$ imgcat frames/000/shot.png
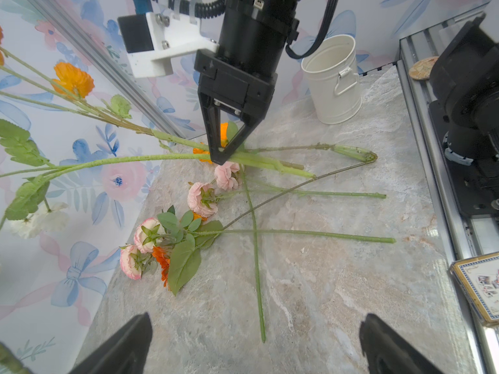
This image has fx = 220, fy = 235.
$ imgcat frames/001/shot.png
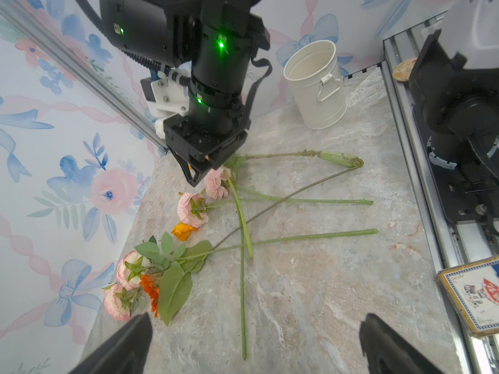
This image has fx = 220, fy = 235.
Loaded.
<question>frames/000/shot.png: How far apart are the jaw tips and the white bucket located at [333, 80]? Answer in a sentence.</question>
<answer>The white bucket located at [333, 80] is 40.6cm away.</answer>
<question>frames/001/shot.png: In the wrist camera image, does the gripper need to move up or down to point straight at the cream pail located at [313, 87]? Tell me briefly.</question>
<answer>Up, as the camera sees it.</answer>
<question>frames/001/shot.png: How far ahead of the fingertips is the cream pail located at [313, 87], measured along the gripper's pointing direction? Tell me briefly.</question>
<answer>36.1cm forward.</answer>
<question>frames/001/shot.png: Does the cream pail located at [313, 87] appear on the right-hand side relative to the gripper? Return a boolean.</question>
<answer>True</answer>
